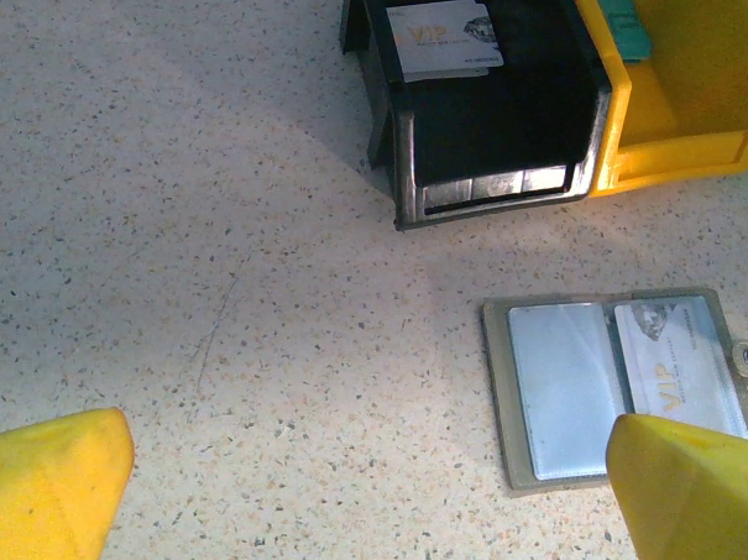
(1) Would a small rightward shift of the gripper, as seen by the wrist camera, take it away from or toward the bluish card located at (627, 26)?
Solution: toward
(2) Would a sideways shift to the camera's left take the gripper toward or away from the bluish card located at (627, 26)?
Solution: away from
